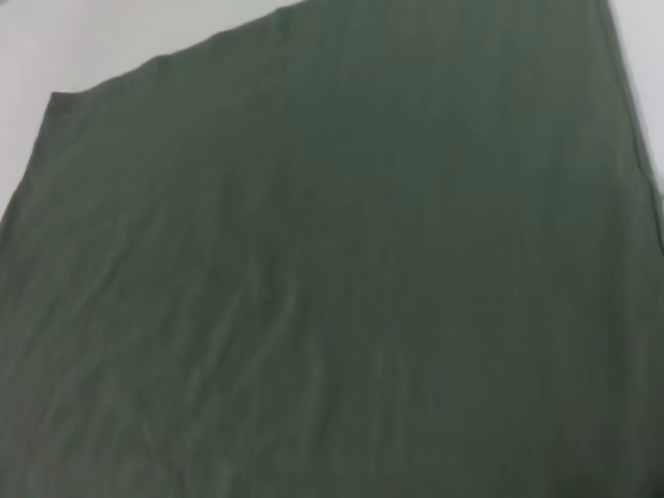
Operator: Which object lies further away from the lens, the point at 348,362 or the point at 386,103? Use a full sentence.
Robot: Comparing the point at 348,362 with the point at 386,103, the object at greater depth is the point at 386,103.
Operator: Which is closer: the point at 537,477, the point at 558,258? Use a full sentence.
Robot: Out of the point at 537,477 and the point at 558,258, closest to the camera is the point at 537,477.
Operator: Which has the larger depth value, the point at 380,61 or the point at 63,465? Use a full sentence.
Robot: Of the point at 380,61 and the point at 63,465, the camera is farther from the point at 380,61.
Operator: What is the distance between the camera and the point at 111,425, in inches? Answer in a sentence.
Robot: The camera's distance to the point at 111,425 comes out to 14.8 inches.
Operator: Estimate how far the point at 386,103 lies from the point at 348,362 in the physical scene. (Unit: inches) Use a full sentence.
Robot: Going straight from the point at 348,362 to the point at 386,103 covers 7.3 inches.
